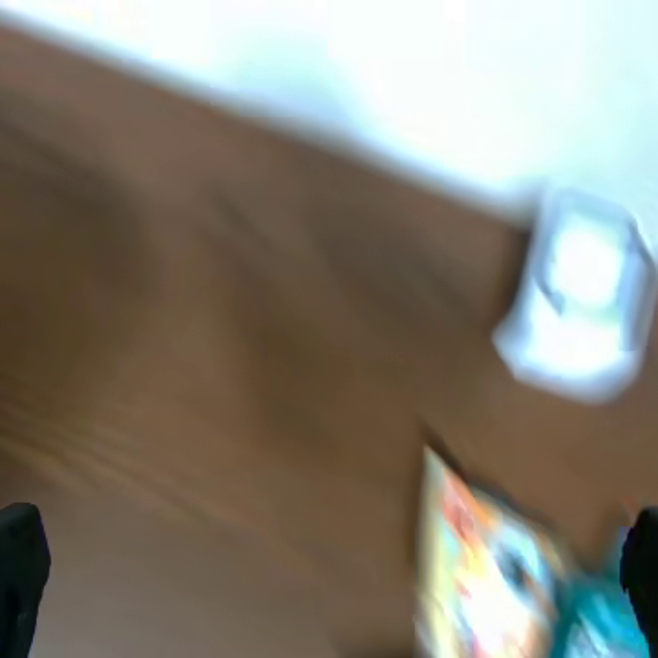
Distance from the fingertips to the scanner seen at (582,302): 40 cm.
